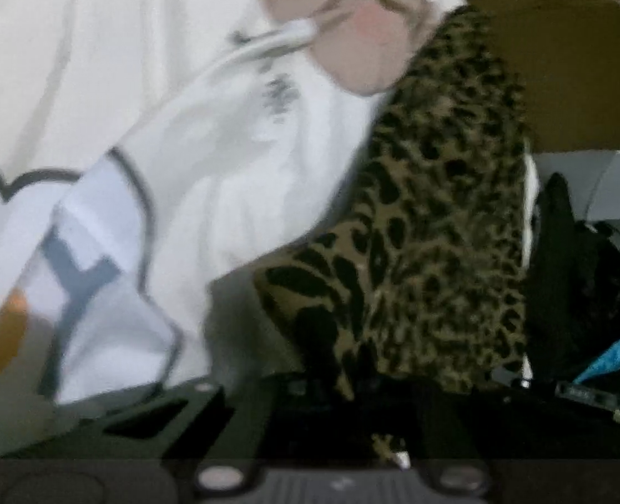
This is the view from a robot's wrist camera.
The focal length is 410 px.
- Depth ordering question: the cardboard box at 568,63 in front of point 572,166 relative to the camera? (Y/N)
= Y
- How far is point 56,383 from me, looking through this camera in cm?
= 9
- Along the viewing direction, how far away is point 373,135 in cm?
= 22
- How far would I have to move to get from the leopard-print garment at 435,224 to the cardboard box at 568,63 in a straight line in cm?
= 36
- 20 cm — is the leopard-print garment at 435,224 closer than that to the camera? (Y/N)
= N
